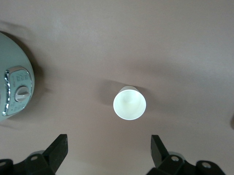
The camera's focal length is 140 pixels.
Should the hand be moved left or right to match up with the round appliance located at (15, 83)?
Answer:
left
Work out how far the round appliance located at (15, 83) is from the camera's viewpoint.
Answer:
approximately 31.6cm
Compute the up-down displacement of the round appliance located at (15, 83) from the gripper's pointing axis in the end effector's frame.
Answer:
up by 6.0cm
